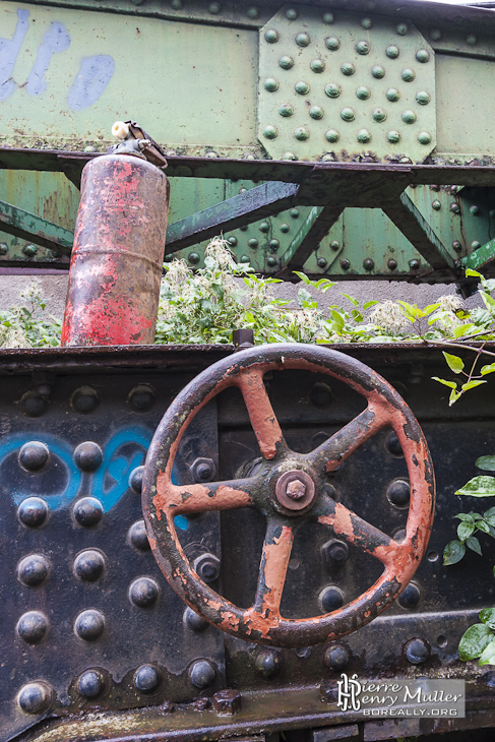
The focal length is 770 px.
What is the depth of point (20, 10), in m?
1.895
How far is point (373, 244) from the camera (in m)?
2.217
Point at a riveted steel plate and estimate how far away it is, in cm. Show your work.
Pixel: (346, 87)
Opposite edges: (260, 67), (433, 108)
Size in the image = sqrt((433 - 260)^2 + (108 - 67)^2) = 178 px
Actual size ≈ 46.9 cm
Depth = focal length * actual size / size in the image = 770 * 46.9 / 178 = 202.9 cm
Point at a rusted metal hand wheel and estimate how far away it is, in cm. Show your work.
Pixel: (287, 495)
Opposite edges: (272, 643), (301, 345)
Size in the image = sqrt((301 - 272)^2 + (643 - 345)^2) = 299 px
Actual size ≈ 40.1 cm
Depth = focal length * actual size / size in the image = 770 * 40.1 / 299 = 103.3 cm
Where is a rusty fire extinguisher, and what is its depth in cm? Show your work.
Pixel: (119, 244)
Opposite edges: (105, 344), (135, 124)
Size in the image = sqrt((135 - 105)^2 + (344 - 124)^2) = 222 px
Actual size ≈ 38.5 cm
Depth = focal length * actual size / size in the image = 770 * 38.5 / 222 = 133.5 cm
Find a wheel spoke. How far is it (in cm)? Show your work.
Pixel: (201, 496)
Opposite edges: (153, 498), (249, 494)
Size in the image = sqrt((249 - 153)^2 + (498 - 494)^2) = 96 px
Actual size ≈ 12.6 cm
Depth = focal length * actual size / size in the image = 770 * 12.6 / 96 = 101.1 cm
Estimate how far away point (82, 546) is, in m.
1.155
